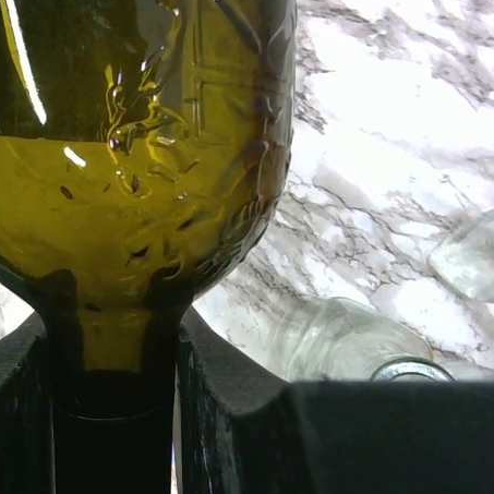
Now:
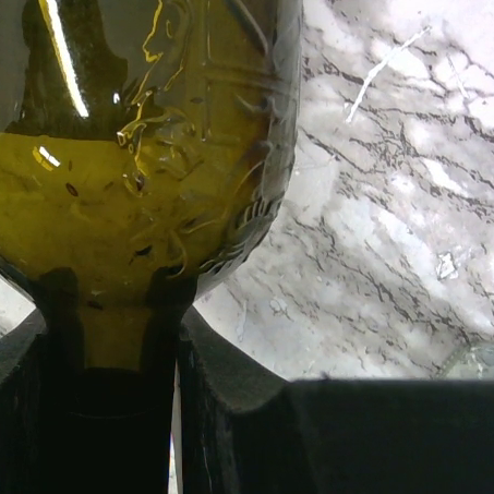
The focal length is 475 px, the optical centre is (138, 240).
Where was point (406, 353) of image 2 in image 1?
[268, 305]
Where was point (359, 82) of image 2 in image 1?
hidden
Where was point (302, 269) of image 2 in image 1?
hidden
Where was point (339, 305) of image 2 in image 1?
[235, 279]
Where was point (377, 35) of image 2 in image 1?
hidden
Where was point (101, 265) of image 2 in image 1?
moved
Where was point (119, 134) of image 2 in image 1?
moved
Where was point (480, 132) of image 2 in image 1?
[294, 199]
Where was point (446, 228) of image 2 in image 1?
[283, 242]
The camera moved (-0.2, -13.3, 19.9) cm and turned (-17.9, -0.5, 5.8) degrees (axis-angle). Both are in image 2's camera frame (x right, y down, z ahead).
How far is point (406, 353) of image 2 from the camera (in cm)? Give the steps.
Match in image 1: (268, 305)
Lens distortion: small
Without the rotation = (268, 305) rotated by (17.9, 0.5, -5.8) degrees = (272, 142)
Shift in y = 142 − 353 = -211 px
Pixels from centre = 142 − 240 = -98 px
Depth = (focal length × move down − pixels from centre × move ahead) / shift = (475 × (-13.3) − (-98) × 19.9) / (-211) = (-6317.5 − (-1950.2)) / (-211) = -4367.3 / (-211) = 20.7 cm
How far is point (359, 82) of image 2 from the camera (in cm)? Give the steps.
Match in image 1: hidden, so can't triangulate
Depth by eye ≈ 18.6 cm
